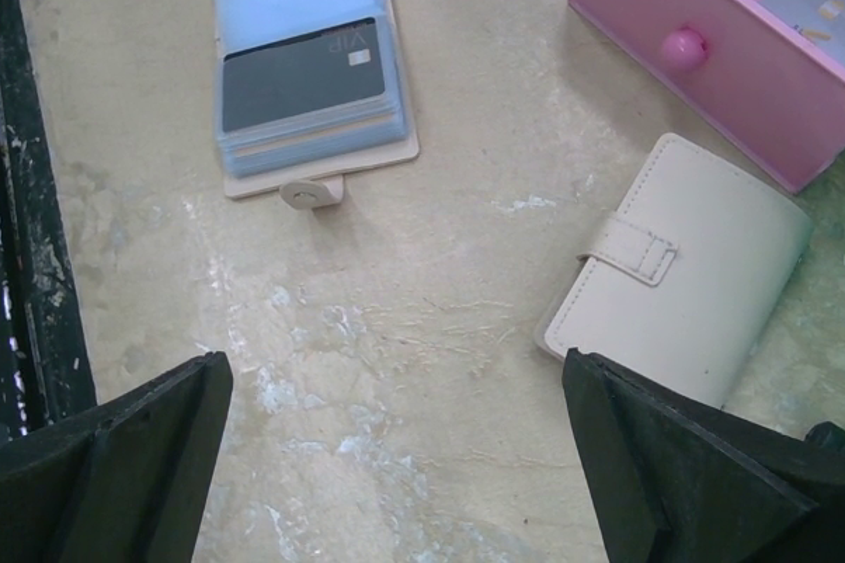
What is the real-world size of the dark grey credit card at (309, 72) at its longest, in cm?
around 8.5 cm
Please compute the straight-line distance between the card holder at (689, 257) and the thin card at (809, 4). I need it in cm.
around 15.7 cm
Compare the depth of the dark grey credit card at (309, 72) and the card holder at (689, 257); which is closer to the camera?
the card holder
